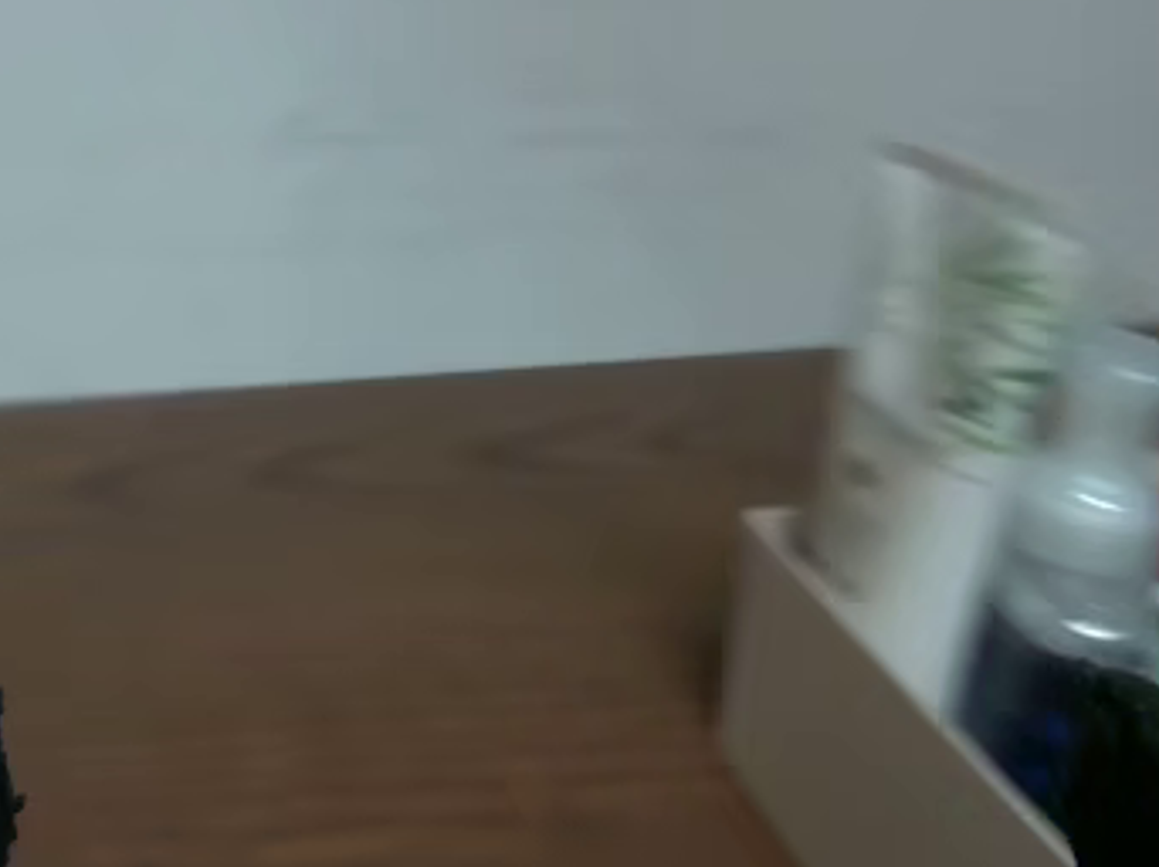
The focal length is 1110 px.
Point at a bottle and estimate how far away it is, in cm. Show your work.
Location: (1089, 526)
Edge pixels: (1005, 553), (1153, 591)
Span in pixels = sqrt((1153 - 1005)^2 + (591 - 553)^2) = 153 px
Physical span: about 4.1 cm
Depth = focal length * physical span / span in pixels = 1110 * 4.1 / 153 = 29.7 cm
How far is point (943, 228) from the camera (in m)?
0.280
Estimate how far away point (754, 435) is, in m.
0.605
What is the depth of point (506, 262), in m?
0.637
